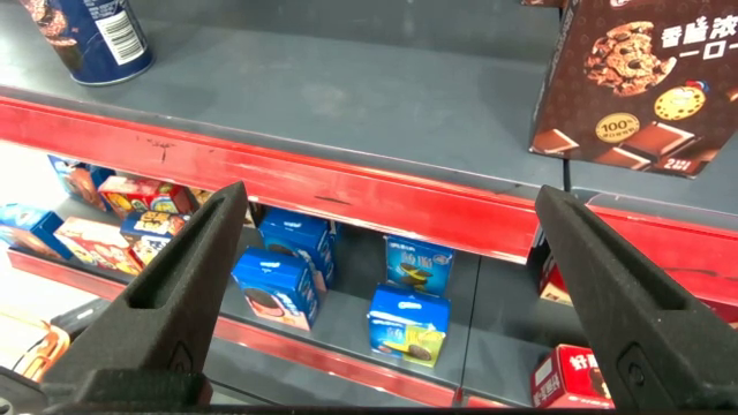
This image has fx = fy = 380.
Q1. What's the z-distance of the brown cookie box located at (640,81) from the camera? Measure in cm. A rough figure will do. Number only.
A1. 18

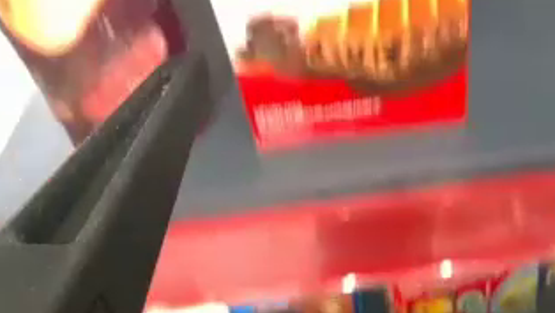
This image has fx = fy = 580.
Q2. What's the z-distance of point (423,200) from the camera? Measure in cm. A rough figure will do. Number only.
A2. 23

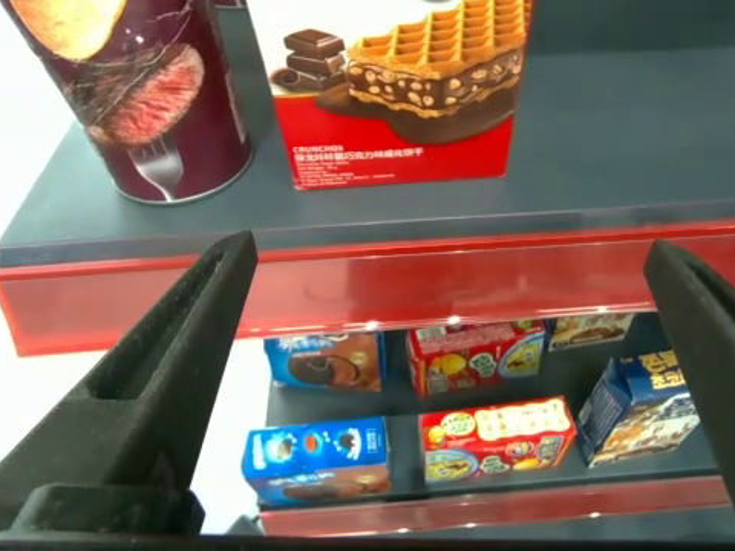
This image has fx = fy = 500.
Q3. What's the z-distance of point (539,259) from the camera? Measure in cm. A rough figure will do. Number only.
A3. 21

